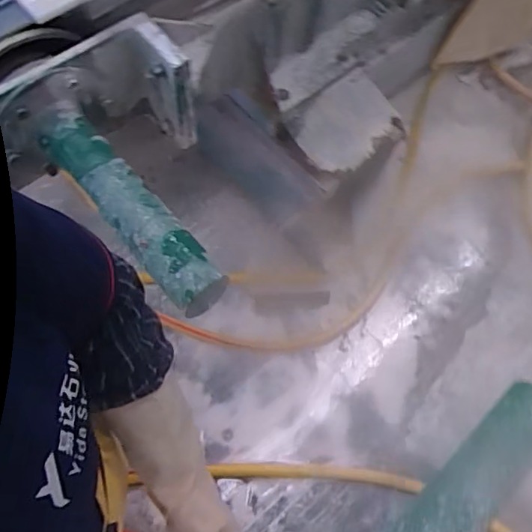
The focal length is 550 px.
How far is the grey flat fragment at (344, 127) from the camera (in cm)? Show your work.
Edges: (303, 152), (386, 97)
Physical size ≈ 23.2 cm
Size in the image = √((386 - 303)² + (152 - 97)²) = 100 px
Depth = focal length · physical size / size in the image = 550 · 23.2 / 100 = 127.6 cm
